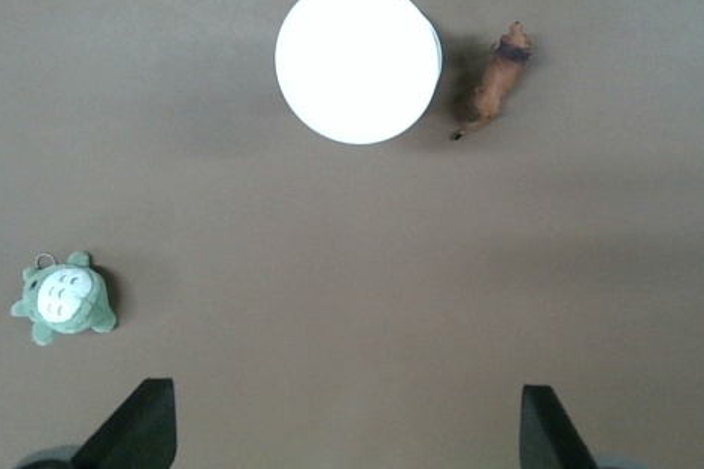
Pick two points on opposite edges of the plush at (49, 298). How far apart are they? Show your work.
Real size ≈ 11.0 cm
Edge pixels: (12, 307), (104, 287)
Size in the image = √((104 − 12)² + (307 − 287)²) = 94 px
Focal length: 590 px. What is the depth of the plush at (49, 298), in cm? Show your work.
Distance = focal length × real size / size in the image = 590 × 11.0 / 94 = 69.0 cm
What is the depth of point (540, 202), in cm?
65.1
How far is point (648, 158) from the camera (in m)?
0.636
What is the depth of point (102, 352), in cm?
71.5
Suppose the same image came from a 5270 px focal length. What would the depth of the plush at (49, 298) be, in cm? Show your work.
Distance = focal length × real size / size in the image = 5270 × 11.0 / 94 = 616.7 cm
